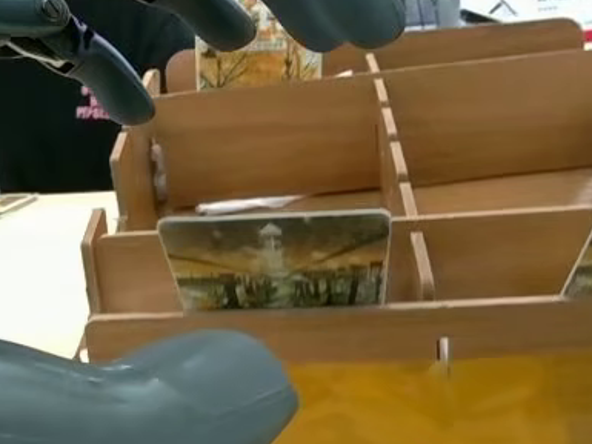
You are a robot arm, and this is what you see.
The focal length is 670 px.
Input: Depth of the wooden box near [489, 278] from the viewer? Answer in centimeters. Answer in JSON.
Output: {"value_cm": 20.9}
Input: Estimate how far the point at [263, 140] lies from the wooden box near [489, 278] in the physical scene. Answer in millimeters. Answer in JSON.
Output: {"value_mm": 123}
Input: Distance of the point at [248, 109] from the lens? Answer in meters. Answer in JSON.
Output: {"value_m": 0.289}
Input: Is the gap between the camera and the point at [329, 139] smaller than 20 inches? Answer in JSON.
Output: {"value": true}
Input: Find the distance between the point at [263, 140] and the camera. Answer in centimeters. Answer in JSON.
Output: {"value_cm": 29.4}
